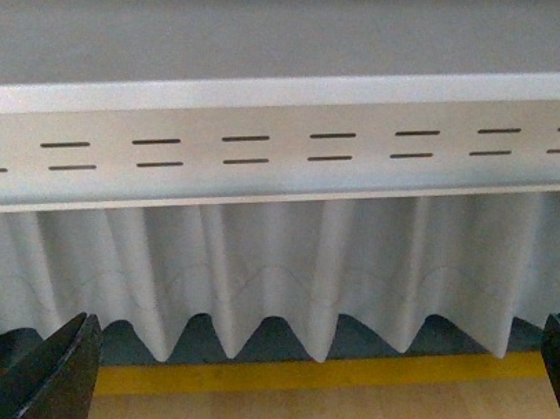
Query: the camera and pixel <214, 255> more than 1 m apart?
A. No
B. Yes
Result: A
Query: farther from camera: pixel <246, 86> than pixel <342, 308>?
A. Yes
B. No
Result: B
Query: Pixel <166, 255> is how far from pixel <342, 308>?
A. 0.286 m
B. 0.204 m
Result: A
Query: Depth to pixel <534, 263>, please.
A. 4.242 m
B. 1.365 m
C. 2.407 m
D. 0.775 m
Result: D
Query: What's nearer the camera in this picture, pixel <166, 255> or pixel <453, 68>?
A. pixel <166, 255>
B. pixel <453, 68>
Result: B
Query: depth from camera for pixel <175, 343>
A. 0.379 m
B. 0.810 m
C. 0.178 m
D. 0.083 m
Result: B
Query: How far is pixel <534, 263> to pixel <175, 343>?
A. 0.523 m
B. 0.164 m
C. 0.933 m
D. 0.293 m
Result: A
